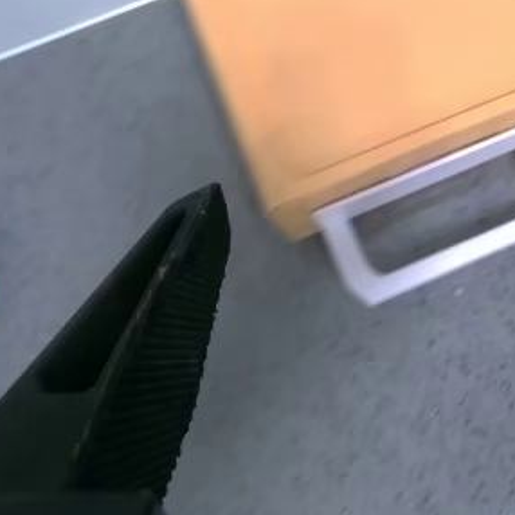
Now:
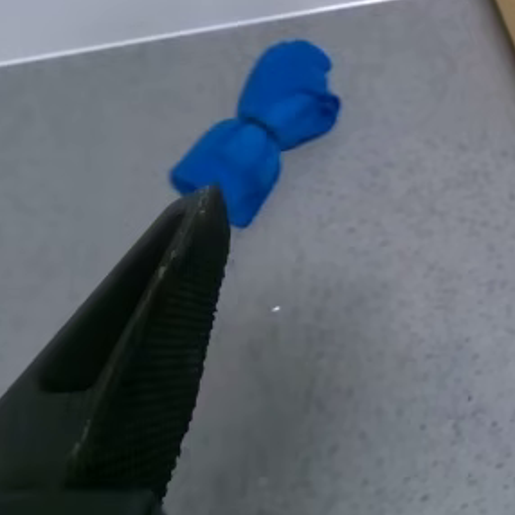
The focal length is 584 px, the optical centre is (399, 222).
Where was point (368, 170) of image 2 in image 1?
hidden
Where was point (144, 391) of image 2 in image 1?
on the gripper
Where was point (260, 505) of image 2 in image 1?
out of view
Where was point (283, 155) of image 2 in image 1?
out of view
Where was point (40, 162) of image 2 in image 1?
out of view
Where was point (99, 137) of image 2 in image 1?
out of view
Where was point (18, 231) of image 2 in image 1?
out of view
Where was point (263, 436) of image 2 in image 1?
out of view
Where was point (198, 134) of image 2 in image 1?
out of view
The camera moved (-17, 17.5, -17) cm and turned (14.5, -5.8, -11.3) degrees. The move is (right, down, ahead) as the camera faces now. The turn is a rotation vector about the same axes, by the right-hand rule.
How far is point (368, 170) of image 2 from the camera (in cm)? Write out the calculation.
Same point in image 1: hidden, so can't triangulate
Estimated depth ≈ 50.6 cm
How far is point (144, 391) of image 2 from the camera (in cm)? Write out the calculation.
Same point in image 1: it moves with the camera, so can't triangulate
Estimated depth ≈ 8.1 cm
